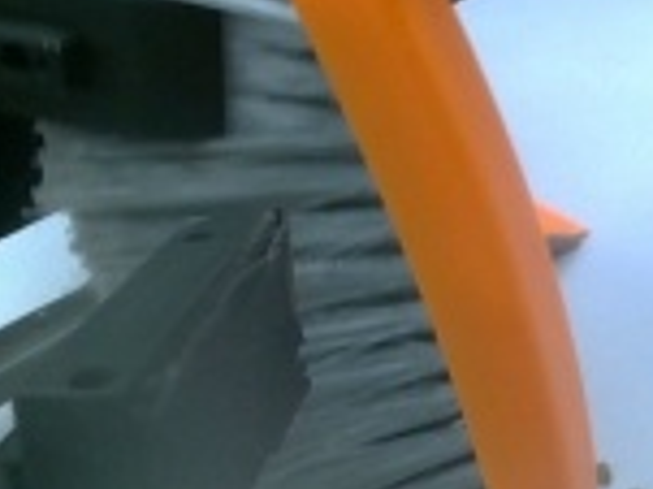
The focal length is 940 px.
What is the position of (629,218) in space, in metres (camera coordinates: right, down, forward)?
(0.112, -0.009, 0.335)

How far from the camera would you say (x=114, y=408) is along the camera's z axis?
0.067 metres

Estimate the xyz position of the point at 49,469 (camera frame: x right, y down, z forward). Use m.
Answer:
(-0.018, 0.015, 0.068)

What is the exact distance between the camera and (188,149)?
16.1 cm

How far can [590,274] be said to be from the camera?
31.9cm

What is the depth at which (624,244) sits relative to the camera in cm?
32.3

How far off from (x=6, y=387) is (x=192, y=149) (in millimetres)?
211

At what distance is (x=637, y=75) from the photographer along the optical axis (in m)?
0.420

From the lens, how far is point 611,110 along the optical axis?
1.326 feet

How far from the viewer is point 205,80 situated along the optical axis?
152 mm

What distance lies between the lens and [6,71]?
0.522 ft

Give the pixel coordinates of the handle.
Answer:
[438, 114]

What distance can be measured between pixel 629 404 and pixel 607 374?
15mm
